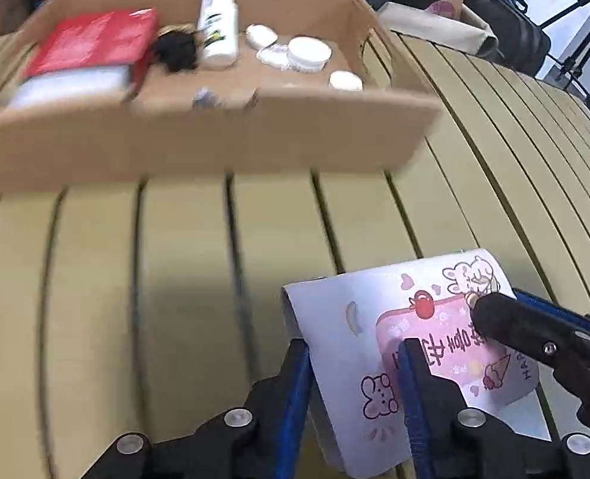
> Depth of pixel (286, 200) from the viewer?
About 231 millimetres from the camera.
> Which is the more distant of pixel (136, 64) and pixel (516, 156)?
Farther: pixel (516, 156)
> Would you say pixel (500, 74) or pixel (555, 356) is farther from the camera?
Pixel (500, 74), I'd say.
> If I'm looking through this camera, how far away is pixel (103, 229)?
It's about 197 millimetres away.
